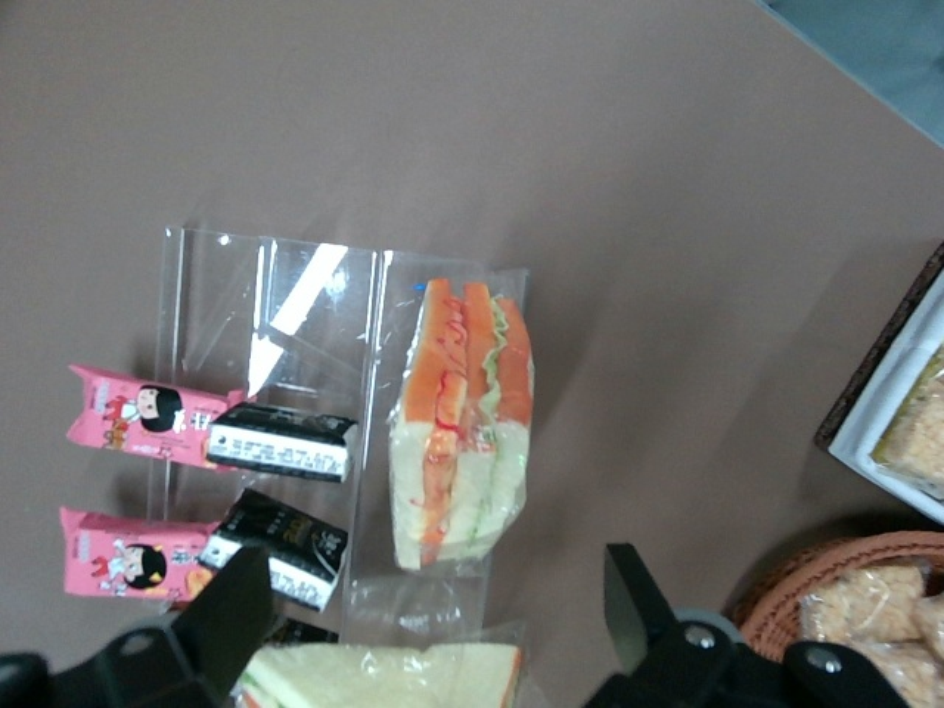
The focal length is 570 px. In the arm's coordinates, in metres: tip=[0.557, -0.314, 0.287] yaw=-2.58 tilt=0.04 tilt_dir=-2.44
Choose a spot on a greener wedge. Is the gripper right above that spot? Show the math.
Greener wedge: at (384, 679)
Going straight down, the gripper lands at: (447, 478)
Offset right in the picture: about -0.036 m
Offset up in the picture: about -0.124 m
Picture right, in the arm's axes = (cos(yaw), sin(yaw)) = (cos(-2.58), sin(-2.58)) = (-0.846, -0.533)
Picture up, in the arm's axes = (-sin(yaw), cos(yaw)) = (0.533, -0.846)
Move = offset right * picture right + offset up * picture up = -0.036 * (-0.846, -0.533) + (-0.124) * (0.533, -0.846) = (-0.036, 0.124) m
Goal = tip + move = (0.557, -0.314) + (-0.036, 0.124) = (0.521, -0.190) m
Distance to move = sqrt((-0.036)^2 + 0.124^2) = 0.129 m
Lined up (within 0.02 m)? 0.129 >= 0.02, so no
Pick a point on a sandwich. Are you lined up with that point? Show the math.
Sandwich: at (456, 429)
Going straight down, the gripper lands at: (447, 478)
Offset right in the picture: about 0.005 m
Offset up in the picture: about 0.021 m
Picture right, in the arm's axes = (cos(yaw), sin(yaw)) = (cos(-2.58), sin(-2.58)) = (-0.846, -0.533)
Picture up, in the arm's axes = (-sin(yaw), cos(yaw)) = (0.533, -0.846)
Move = offset right * picture right + offset up * picture up = 0.005 * (-0.846, -0.533) + 0.021 * (0.533, -0.846) = (0.007, -0.020) m
Goal = tip + move = (0.557, -0.314) + (0.007, -0.020) = (0.564, -0.334) m
Distance to move = sqrt(0.007^2 + (-0.020)^2) = 0.021 m
Lined up (within 0.02 m)? 0.021 >= 0.02, so no
